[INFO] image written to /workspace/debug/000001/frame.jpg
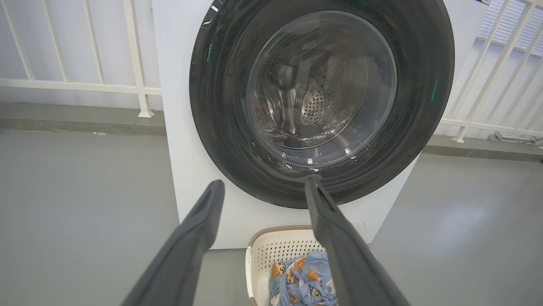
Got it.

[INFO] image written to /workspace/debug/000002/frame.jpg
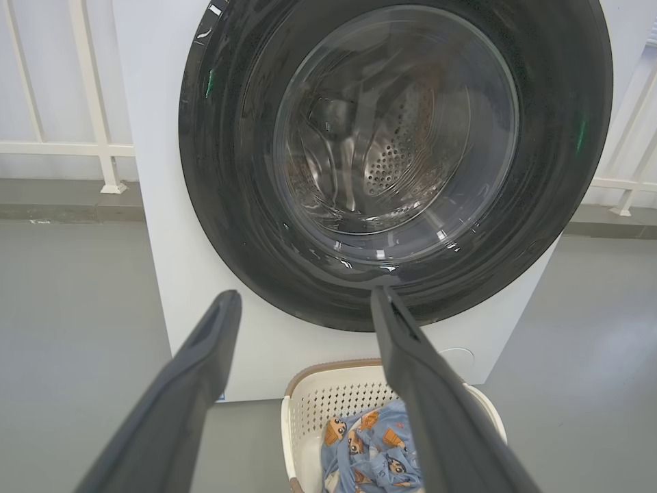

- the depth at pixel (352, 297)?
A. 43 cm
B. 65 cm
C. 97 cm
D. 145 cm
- A
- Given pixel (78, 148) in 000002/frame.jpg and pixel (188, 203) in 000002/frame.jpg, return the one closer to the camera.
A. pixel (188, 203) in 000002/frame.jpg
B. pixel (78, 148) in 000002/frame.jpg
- A
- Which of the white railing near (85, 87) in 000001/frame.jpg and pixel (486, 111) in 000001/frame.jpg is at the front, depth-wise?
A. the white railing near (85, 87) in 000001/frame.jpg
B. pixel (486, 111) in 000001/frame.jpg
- A
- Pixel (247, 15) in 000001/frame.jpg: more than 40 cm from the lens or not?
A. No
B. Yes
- A
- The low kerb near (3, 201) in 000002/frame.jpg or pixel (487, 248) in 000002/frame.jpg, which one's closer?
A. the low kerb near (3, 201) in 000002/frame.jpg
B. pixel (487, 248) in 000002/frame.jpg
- B
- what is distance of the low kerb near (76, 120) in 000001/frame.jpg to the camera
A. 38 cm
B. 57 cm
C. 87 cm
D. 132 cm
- C
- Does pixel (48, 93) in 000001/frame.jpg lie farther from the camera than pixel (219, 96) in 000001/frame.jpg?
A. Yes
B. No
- A
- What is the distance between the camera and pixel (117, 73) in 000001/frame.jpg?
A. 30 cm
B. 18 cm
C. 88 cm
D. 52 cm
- C
